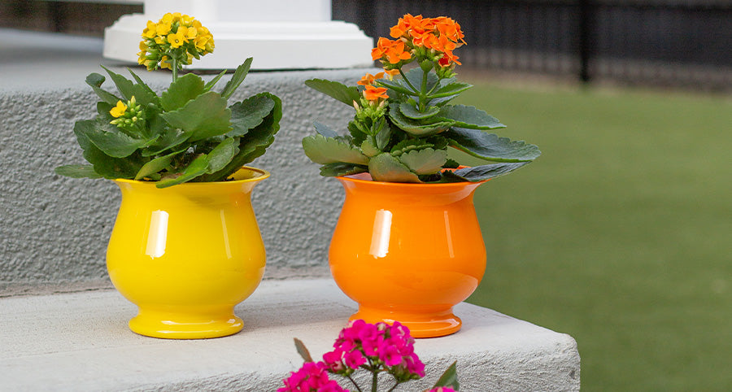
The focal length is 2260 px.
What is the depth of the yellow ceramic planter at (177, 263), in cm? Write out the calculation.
Opposite edges: (187, 182), (187, 340)
Actual span ≈ 14.0 cm
Span in the image = 340 - 182 = 158 px
Depth = focal length · actual span / span in the image = 2260 · 14.0 / 158 = 200.3 cm
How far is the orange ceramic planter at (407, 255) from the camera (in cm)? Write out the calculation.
Opposite edges: (415, 184), (416, 338)
Actual span ≈ 13.7 cm
Span in the image = √((416 - 415)² + (338 - 184)²) = 154 px
Depth = focal length · actual span / span in the image = 2260 · 13.7 / 154 = 201.1 cm
